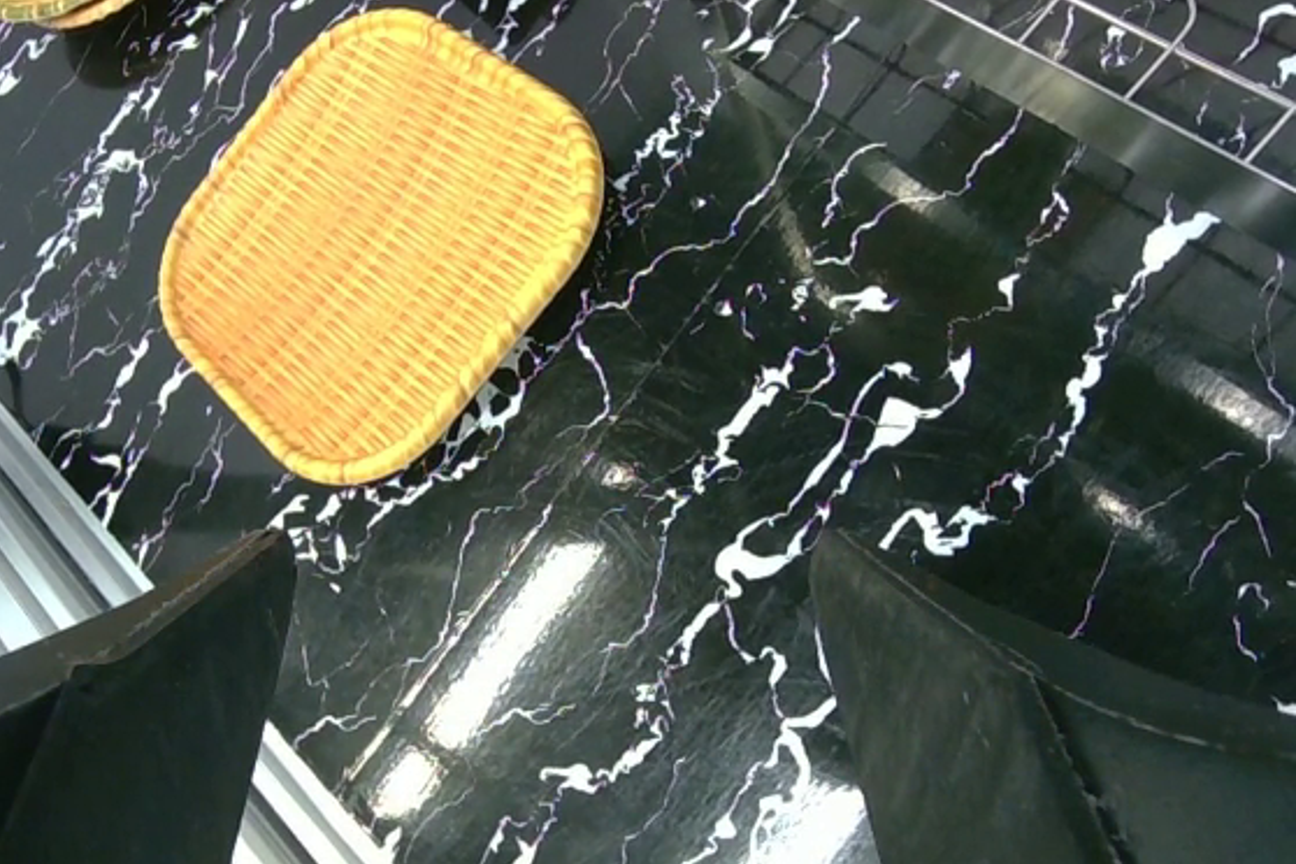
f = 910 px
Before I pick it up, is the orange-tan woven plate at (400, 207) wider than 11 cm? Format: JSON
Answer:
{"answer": true}
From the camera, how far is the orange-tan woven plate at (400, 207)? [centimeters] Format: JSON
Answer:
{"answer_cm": 42.6}
